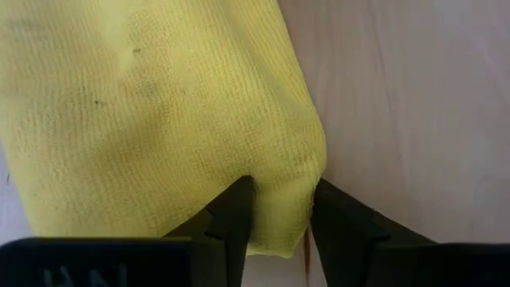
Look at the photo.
Input: Right or left: which way to slide the gripper toward the yellow cloth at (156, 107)?
Output: Left
Input: What distance along the pointing axis separates the jaws from the yellow cloth?
Output: Approximately 18 millimetres
